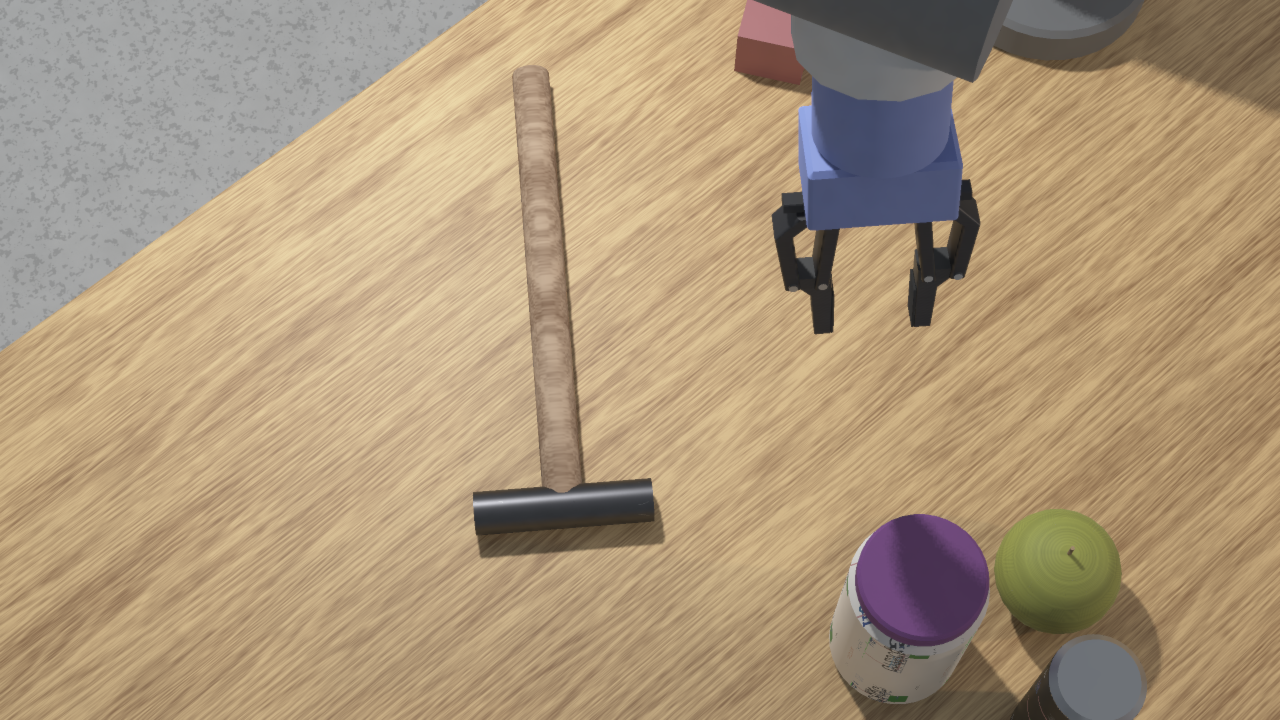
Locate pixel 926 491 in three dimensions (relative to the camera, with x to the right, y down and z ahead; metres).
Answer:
(0.179, 0.082, 1.289)

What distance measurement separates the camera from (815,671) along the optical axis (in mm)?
1242

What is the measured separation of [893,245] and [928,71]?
1.553 feet

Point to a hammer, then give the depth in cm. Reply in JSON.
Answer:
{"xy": [551, 353], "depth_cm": 129.5}

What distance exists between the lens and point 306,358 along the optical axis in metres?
1.320

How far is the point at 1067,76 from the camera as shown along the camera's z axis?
140.9 centimetres

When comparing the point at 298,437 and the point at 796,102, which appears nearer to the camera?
the point at 298,437

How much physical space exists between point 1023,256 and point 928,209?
1.292ft

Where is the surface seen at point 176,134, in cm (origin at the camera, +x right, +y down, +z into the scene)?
(-47.9, -23.3, 212.7)

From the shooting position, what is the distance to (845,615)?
1.164 metres

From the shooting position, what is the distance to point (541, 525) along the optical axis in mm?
1258

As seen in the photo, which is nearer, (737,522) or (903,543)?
(903,543)

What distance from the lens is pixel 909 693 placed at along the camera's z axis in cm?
120.5

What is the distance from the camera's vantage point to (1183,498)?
1288 mm

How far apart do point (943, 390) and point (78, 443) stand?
0.549m

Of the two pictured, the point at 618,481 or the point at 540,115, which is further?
the point at 540,115

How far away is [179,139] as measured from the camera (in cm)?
212.5

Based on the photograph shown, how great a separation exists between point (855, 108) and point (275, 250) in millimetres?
549
